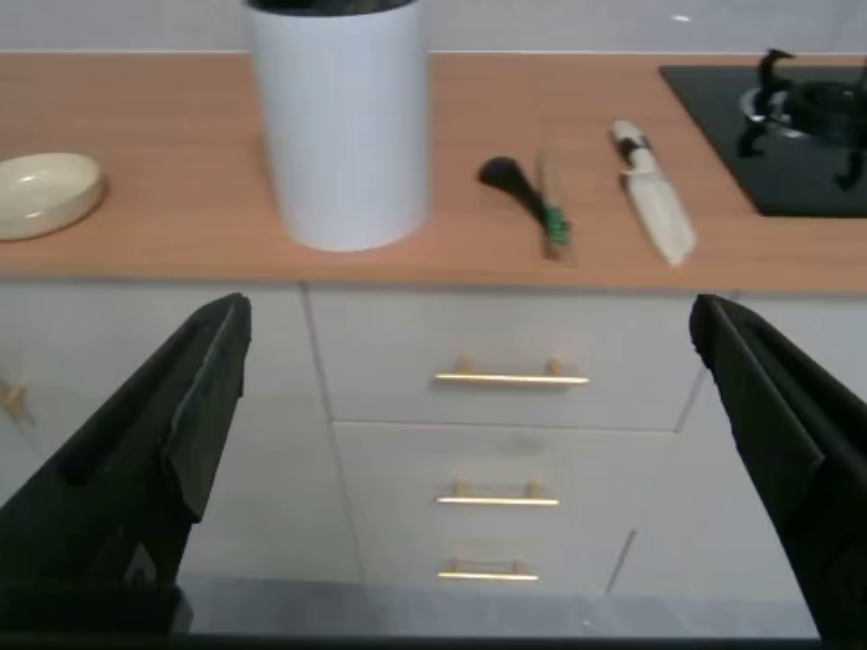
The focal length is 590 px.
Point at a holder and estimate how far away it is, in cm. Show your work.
Pixel: (336, 118)
Edge pixels: (266, 127), (426, 122)
Span in the image = sqrt((426 - 266)^2 + (127 - 122)^2) = 160 px
True span ≈ 12.7 cm
Distance from the camera = focal length * true span / span in the image = 590 * 12.7 / 160 = 46.8 cm
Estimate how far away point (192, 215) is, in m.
0.539
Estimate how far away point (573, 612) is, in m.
1.004
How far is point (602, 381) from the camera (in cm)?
61.7
